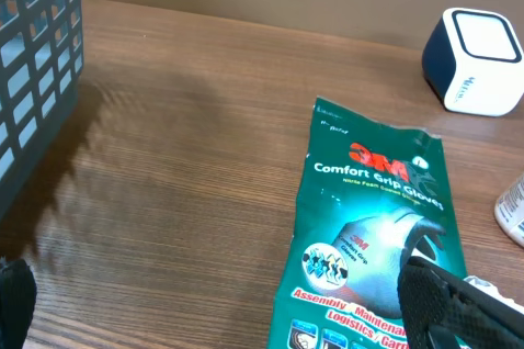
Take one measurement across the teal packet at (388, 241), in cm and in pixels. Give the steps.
True span ≈ 13.3 cm
Opposite edges: (295, 222), (463, 257)
Span in the image = √((463 - 295)² + (257 - 222)²) = 172 px
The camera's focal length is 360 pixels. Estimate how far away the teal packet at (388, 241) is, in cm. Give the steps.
Depth = focal length × true span / span in the image = 360 × 13.3 / 172 = 27.8 cm
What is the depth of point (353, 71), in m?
0.493
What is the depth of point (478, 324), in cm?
6.6
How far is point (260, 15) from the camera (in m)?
0.580
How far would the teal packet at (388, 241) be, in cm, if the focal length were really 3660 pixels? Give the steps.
Depth = focal length × true span / span in the image = 3660 × 13.3 / 172 = 283.0 cm
